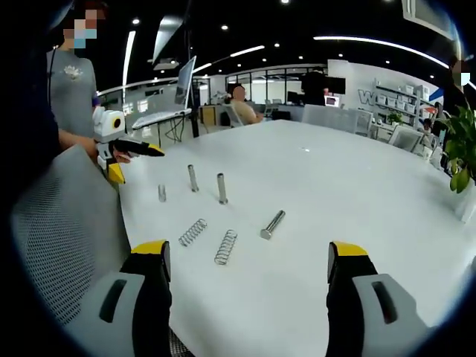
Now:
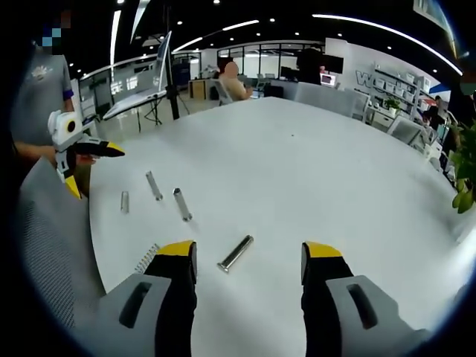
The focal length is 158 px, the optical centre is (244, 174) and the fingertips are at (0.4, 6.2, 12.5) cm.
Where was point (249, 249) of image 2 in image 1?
[283, 221]
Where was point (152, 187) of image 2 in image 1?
[191, 178]
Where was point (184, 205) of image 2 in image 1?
[224, 190]
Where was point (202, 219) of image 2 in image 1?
[237, 202]
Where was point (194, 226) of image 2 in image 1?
[230, 207]
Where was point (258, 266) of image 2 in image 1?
[292, 232]
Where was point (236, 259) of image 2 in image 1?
[272, 228]
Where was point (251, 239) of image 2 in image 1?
[284, 213]
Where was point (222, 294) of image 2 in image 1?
[262, 255]
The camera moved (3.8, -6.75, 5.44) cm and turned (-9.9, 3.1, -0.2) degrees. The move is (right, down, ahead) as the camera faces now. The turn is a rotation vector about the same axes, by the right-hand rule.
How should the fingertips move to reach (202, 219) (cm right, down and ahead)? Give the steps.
Same point in image 1: (237, 202)
Lens distortion: small
With the camera's turn undone = (237, 202) rotated by (9.9, -3.1, 0.2) degrees = (229, 174)
Shift in y = 174 − 219 = -45 px
Pixels from centre = 174 − 174 = 0 px
Depth = (focal length × move down − pixels from centre × move ahead) / shift = (158 × (-6.75) − 0 × 5.44) / (-45) = (-1066.5 − 0) / (-45) = -1066.5 / (-45) = 23.7 cm
Right of the camera ≈ -6.6 cm
Down from the camera ≈ 7.1 cm
Offset = (right, down, depth) − fingertips = (-6.6, 7.1, 23.7) − (0.4, 6.2, 12.5) = (-7.0, 0.9, 11.2) cm
Between the fingers? no
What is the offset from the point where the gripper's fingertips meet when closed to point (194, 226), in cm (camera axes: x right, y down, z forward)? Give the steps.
Same point in image 1: (230, 207)
Lens distortion: too large to triangulate
Depth ≈ 21.7 cm
Right of the camera ≈ -7.4 cm
Down from the camera ≈ 7.7 cm
Offset = (right, down, depth) − fingertips = (-7.4, 7.7, 21.7) − (0.4, 6.2, 12.5) = (-7.8, 1.5, 9.2) cm
Between the fingers? no
